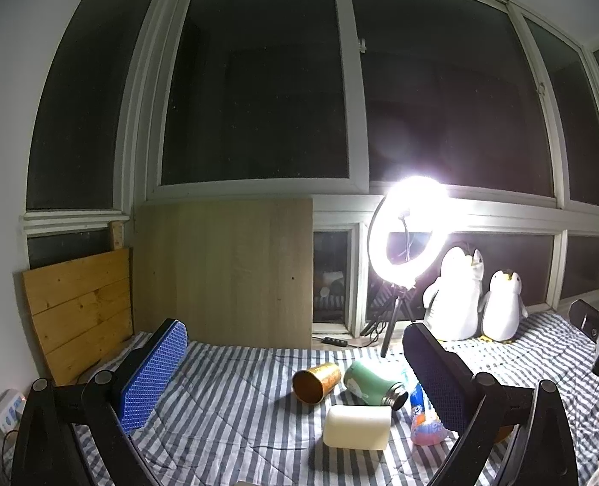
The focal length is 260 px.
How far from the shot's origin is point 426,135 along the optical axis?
0.73m

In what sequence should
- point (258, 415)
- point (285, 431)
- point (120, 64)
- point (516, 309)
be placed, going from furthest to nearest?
1. point (120, 64)
2. point (516, 309)
3. point (258, 415)
4. point (285, 431)

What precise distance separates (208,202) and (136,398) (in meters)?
0.71

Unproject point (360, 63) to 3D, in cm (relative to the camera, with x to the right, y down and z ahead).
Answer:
(19.8, -57.0, 68.3)

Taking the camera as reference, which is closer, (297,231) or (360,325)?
(297,231)

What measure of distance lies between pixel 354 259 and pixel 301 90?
0.54m

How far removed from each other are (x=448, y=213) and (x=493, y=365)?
1.374ft

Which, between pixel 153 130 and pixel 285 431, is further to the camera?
pixel 153 130

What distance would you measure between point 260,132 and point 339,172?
10.57 inches

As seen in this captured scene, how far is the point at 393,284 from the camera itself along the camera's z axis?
0.71m

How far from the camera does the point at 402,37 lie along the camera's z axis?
0.69m

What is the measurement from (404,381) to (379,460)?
0.628 ft

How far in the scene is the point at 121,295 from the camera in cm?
66.8

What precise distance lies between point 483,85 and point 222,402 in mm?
1281

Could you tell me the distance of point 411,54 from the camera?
2.292ft

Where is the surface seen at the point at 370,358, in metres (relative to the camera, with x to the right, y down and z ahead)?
(0.180, 0.292, 0.605)

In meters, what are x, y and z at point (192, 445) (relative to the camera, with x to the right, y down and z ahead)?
(-0.172, 0.329, 0.308)

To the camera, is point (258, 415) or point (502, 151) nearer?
point (258, 415)

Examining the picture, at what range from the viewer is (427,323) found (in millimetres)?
717

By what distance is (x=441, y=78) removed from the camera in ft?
2.31

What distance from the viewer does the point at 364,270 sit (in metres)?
0.75

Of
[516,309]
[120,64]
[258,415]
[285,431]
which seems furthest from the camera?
[120,64]

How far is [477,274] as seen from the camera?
2.130 feet
